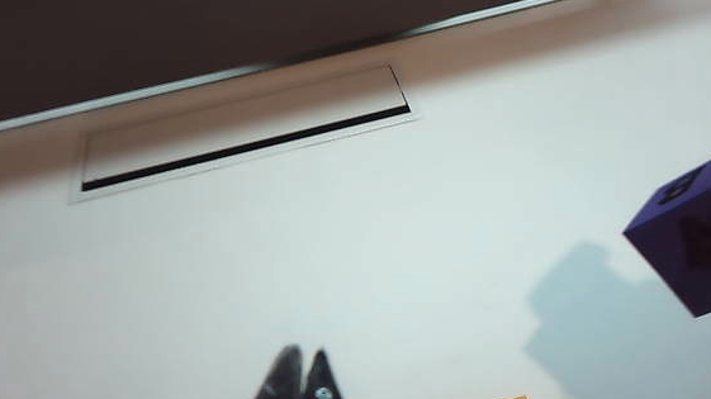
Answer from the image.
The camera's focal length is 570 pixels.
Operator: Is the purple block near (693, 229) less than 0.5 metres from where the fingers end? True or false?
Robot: True
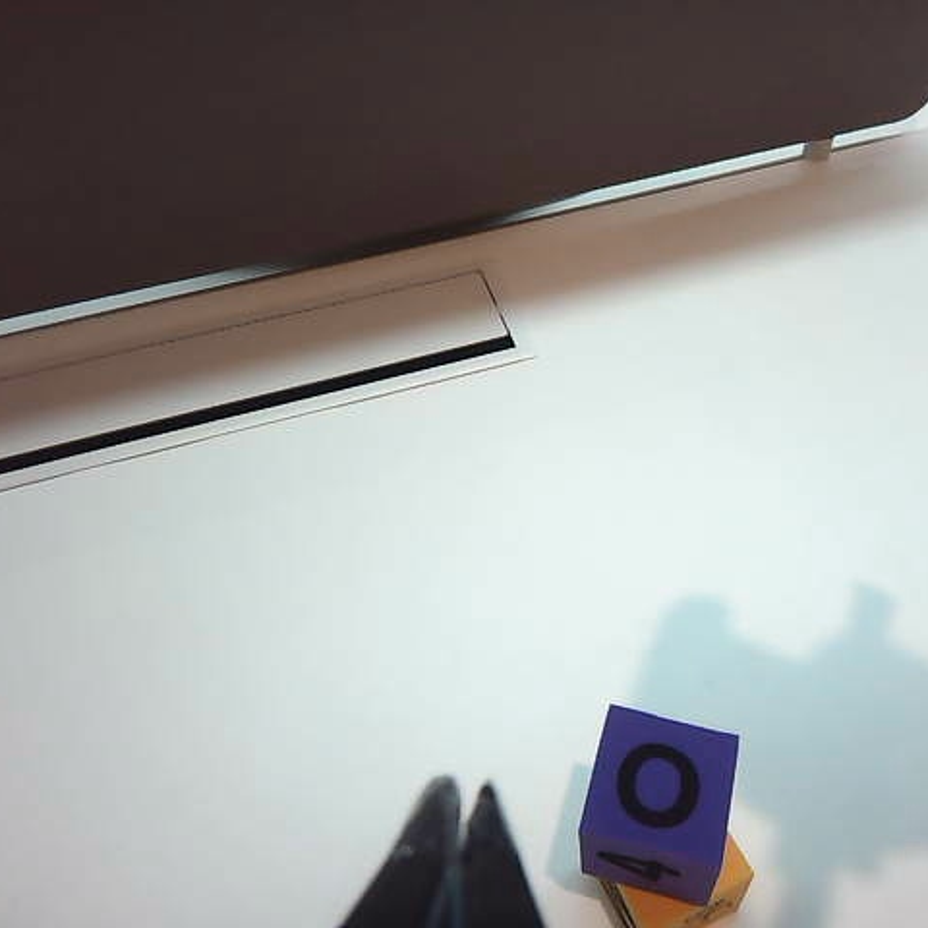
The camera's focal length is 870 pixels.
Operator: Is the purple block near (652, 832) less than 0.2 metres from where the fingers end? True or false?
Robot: False
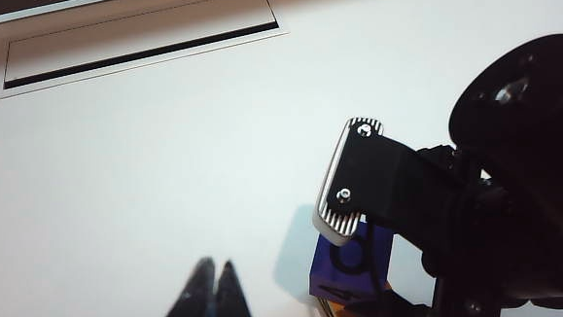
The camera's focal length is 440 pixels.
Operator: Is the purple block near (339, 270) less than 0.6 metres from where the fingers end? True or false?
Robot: True
